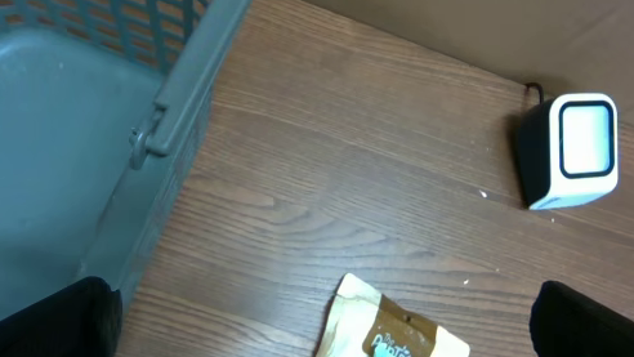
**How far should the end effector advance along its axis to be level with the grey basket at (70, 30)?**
approximately 35.2 centimetres

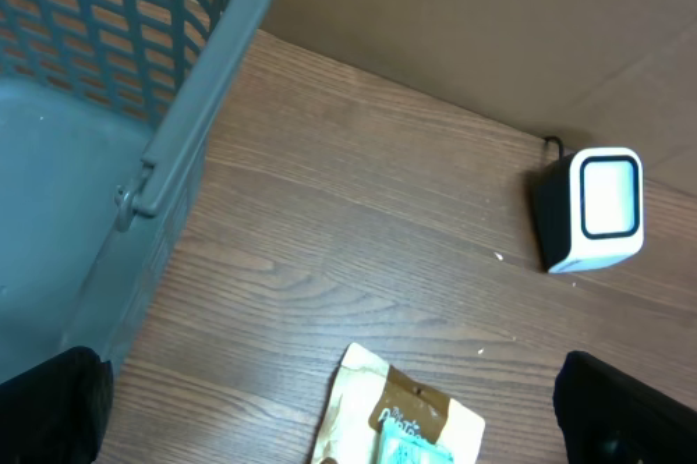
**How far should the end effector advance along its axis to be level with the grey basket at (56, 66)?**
approximately 33.3 centimetres

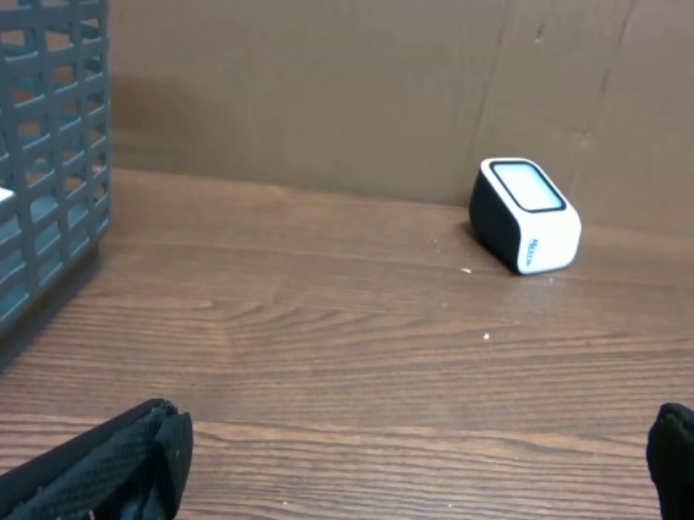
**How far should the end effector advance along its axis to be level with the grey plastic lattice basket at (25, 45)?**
approximately 19.5 centimetres

